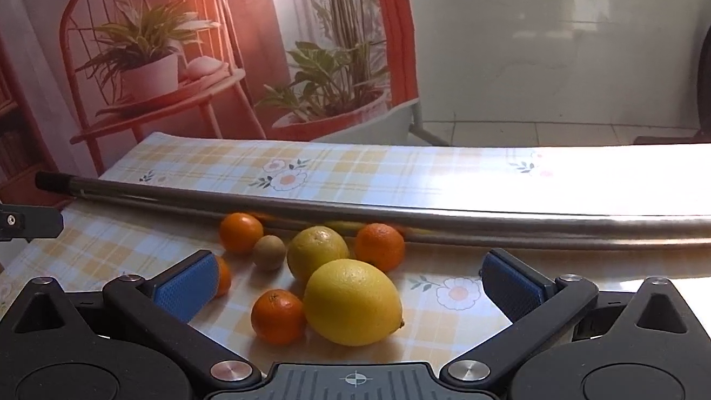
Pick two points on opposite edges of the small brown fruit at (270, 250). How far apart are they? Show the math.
Actual size ≈ 3.1 cm
Opposite edges: (262, 271), (276, 236)
Size in pixels = √((276 - 262)² + (271 - 236)²) = 38 px
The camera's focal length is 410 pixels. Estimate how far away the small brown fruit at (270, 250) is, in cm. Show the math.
Distance from the camera = focal length × actual size / size in pixels = 410 × 3.1 / 38 = 33.4 cm
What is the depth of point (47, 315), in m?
0.07
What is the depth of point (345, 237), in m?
0.33
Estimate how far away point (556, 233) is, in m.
0.27
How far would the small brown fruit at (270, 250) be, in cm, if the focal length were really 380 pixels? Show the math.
Distance from the camera = focal length × actual size / size in pixels = 380 × 3.1 / 38 = 31.0 cm
